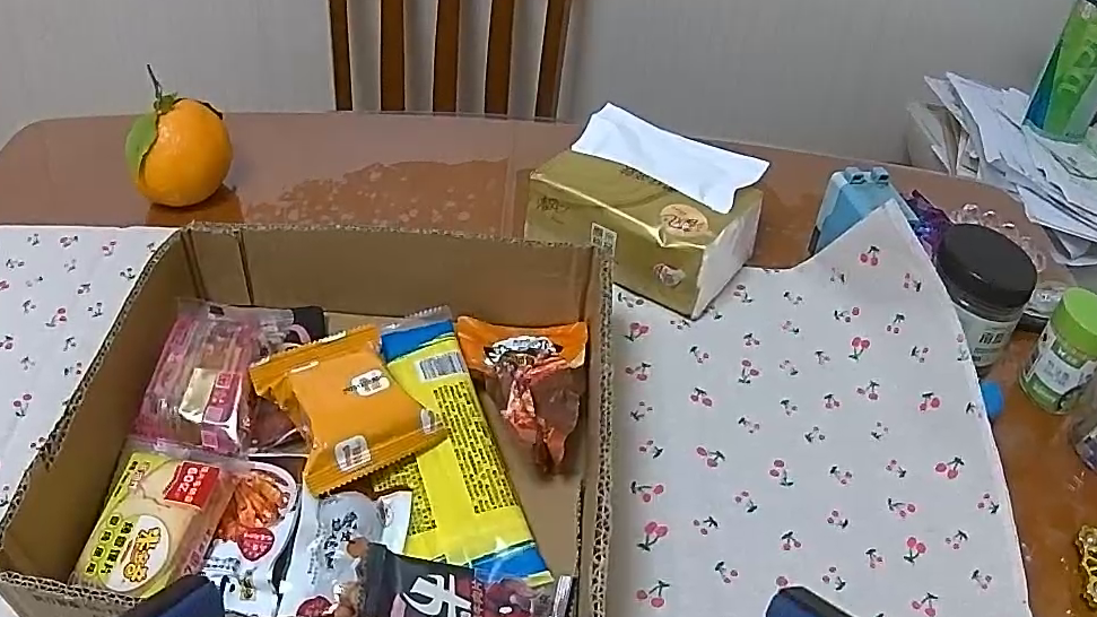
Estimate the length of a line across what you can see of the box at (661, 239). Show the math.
Real size ~ 15.3 cm
Endpoints: (526, 213), (748, 256)
Size in the image = sqrt((748 - 526)**2 + (256 - 213)**2) = 226 px
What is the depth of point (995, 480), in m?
0.425
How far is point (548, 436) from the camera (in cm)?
40.8
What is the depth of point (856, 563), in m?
0.412
